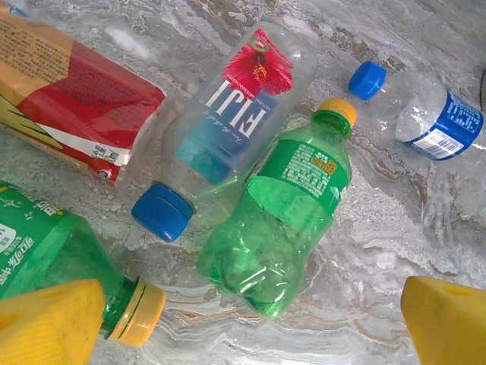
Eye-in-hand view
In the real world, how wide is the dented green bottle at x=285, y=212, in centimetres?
My estimate is 6 centimetres.

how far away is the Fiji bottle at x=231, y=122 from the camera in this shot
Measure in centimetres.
The depth is 17 centimetres.

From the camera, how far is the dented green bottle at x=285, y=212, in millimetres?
Depth: 168 millimetres.

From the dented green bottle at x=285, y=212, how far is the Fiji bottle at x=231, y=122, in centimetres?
Roughly 6 centimetres.

